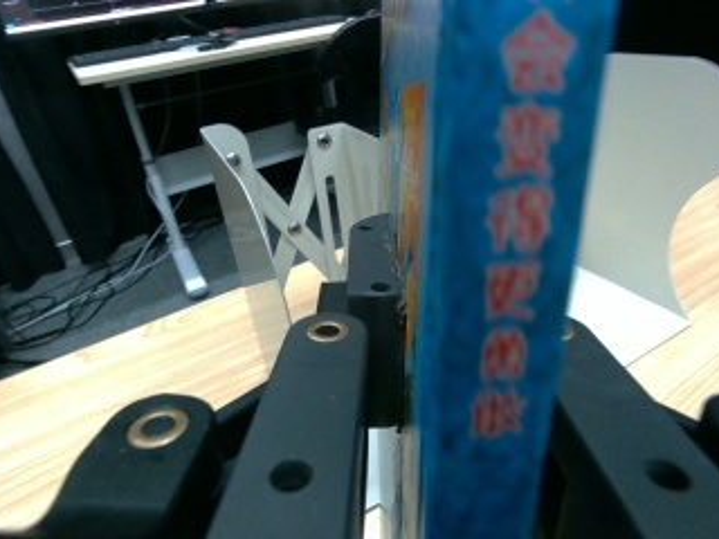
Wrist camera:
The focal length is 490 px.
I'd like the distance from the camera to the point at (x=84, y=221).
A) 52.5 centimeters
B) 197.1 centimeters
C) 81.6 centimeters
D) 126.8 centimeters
B) 197.1 centimeters
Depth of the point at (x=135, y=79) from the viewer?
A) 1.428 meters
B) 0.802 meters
A) 1.428 meters
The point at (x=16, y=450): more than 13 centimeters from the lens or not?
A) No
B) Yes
B) Yes
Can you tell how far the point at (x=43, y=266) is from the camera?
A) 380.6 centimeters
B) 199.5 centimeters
B) 199.5 centimeters
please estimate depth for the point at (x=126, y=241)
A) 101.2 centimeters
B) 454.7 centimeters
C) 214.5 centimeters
C) 214.5 centimeters
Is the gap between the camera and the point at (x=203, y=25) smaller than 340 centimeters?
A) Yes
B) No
A) Yes
